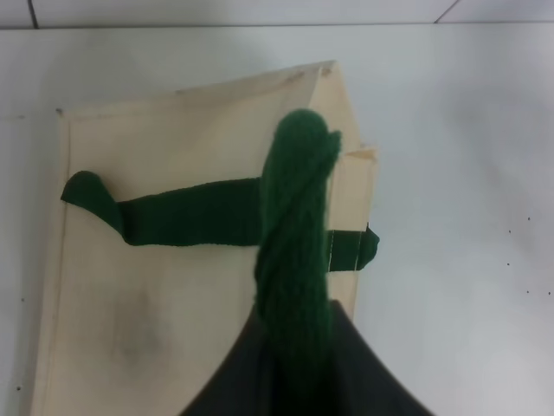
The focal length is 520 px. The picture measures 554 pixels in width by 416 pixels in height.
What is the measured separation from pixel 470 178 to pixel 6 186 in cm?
37.1

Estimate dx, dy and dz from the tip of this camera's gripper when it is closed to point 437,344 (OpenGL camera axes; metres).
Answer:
(0.123, -0.078, -0.304)

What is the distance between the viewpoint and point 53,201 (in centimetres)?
36.9

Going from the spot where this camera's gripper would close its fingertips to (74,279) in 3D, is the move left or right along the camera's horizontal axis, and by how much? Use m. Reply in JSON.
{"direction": "left", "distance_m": 0.142}

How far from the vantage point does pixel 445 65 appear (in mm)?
485

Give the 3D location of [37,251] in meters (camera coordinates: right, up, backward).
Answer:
(-0.166, -0.027, -0.361)

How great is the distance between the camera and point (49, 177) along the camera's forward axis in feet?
1.22

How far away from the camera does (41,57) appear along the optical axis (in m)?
0.39

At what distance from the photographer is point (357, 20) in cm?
46.2

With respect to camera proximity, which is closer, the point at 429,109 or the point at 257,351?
the point at 257,351

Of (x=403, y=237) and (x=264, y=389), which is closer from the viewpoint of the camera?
(x=264, y=389)

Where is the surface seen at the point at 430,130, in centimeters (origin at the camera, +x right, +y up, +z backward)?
(13.1, 7.1, -46.6)

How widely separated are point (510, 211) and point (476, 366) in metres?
0.14

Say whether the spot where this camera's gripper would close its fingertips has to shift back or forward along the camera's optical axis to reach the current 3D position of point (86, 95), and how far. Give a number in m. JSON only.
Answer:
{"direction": "forward", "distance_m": 0.265}

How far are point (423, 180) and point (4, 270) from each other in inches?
12.98

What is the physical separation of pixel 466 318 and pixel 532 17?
0.30m

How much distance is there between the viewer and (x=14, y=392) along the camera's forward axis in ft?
1.12

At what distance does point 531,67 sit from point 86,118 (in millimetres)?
408

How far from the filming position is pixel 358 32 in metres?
0.47

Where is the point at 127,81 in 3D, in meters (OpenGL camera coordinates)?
(-0.116, 0.098, -0.399)

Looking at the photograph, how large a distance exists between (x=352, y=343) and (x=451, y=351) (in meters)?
0.36

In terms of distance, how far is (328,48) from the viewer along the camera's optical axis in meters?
0.45

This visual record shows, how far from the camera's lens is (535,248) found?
18.53 inches

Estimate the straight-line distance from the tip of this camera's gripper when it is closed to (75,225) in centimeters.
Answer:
28.3
